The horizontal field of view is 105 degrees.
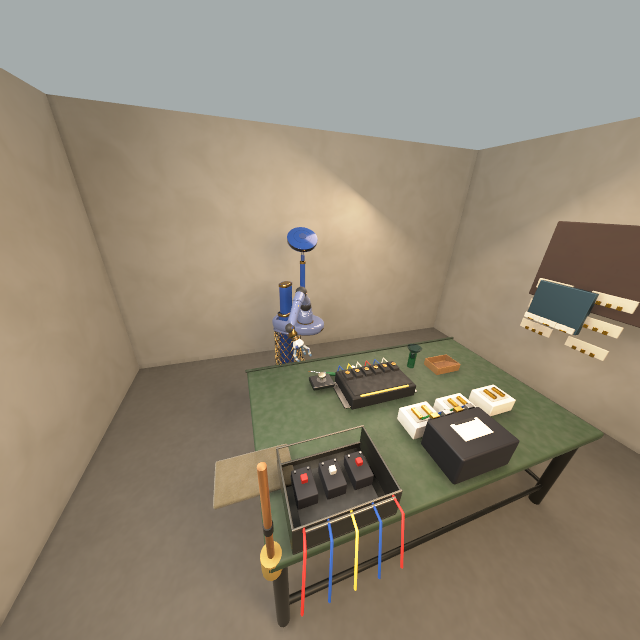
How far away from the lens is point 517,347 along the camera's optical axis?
10.304ft

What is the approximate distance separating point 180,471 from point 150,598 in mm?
724

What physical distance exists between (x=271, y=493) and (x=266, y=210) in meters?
2.707

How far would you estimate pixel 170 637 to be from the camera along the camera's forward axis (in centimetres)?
121.9

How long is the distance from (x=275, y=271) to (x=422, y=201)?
2246mm

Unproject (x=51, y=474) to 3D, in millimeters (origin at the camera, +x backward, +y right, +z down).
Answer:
(-1633, -1781, 1025)

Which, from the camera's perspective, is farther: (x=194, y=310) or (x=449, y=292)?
(x=449, y=292)

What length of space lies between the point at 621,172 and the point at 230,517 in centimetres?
422.3

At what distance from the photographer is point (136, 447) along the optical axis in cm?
214.2

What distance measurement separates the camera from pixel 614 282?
1810mm

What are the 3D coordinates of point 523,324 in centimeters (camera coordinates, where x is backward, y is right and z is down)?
(-242.1, 200.1, 4.4)

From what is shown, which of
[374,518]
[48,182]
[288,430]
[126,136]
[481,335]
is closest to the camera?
[374,518]

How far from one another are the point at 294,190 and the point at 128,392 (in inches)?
116.15

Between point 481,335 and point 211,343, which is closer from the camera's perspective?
point 211,343

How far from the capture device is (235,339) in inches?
132.92

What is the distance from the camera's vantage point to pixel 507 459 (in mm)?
1233

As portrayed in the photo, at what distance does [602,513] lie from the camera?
178.5 centimetres

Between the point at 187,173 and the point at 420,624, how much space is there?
3.770 m

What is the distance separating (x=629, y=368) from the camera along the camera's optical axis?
2.237 m

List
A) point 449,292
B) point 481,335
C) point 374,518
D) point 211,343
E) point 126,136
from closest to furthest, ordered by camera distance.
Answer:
point 374,518, point 126,136, point 211,343, point 481,335, point 449,292

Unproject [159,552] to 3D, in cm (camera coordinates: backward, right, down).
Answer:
(-151.0, -98.5, 142.6)

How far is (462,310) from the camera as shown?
12.678ft
